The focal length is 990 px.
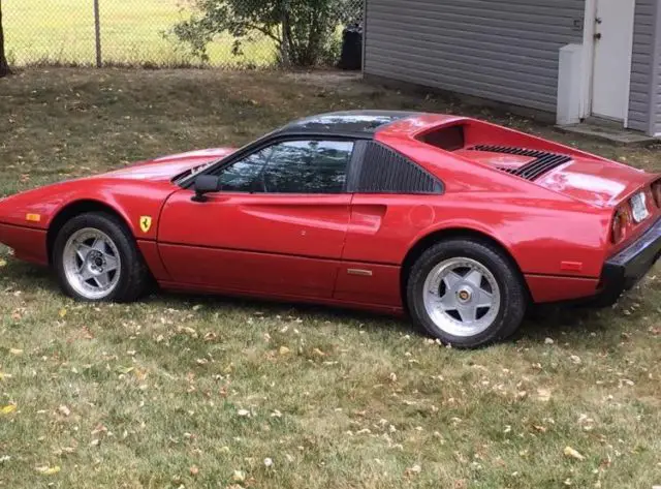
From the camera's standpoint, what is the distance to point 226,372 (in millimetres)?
5316

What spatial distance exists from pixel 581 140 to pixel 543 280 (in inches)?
286

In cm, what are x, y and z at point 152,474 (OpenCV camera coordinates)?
(-75, 97, 417)

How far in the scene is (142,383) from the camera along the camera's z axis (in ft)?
16.9

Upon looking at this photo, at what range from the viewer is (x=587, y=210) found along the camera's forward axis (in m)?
5.35

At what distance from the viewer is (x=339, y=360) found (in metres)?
5.50

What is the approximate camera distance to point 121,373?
208 inches

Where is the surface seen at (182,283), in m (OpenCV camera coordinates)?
(-0.95, 0.25, 6.34)

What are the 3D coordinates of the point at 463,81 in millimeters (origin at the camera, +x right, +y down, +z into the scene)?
(2042, -2511, 15180)

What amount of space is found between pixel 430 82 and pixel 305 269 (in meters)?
10.5

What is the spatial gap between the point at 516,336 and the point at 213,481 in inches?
92.8

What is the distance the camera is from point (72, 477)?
4148 millimetres

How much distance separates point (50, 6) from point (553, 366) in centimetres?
2387

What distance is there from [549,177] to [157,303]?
2654 mm

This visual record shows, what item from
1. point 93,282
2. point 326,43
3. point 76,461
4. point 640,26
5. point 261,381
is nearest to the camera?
point 76,461

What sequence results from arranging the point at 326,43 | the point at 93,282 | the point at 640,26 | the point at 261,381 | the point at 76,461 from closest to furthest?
1. the point at 76,461
2. the point at 261,381
3. the point at 93,282
4. the point at 640,26
5. the point at 326,43

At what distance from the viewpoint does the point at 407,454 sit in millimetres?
4355

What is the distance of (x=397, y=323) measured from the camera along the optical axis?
240 inches

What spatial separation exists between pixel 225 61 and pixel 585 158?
545 inches

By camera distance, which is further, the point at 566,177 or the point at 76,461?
the point at 566,177

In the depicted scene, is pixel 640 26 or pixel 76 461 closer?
pixel 76 461

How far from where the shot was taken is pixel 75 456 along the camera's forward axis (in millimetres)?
4348

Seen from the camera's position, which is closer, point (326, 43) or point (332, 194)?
point (332, 194)
